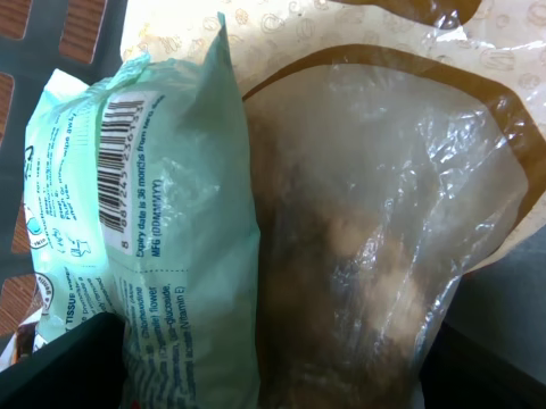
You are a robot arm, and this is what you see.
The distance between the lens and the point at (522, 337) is 0.10 m.
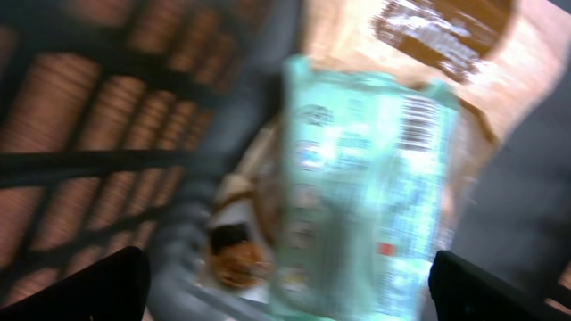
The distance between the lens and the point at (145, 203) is 0.15 m.
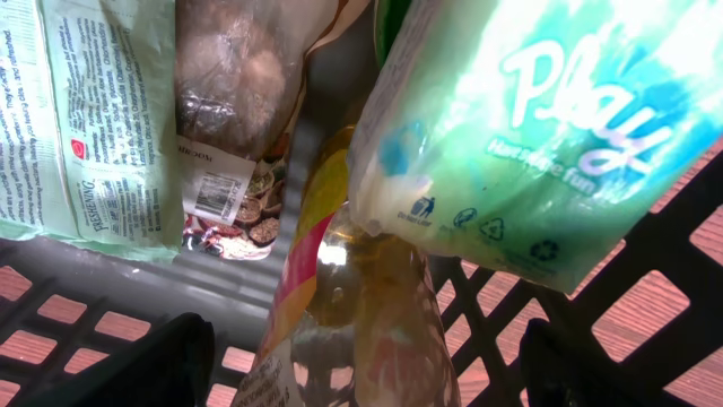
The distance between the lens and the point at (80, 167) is 0.11 m.
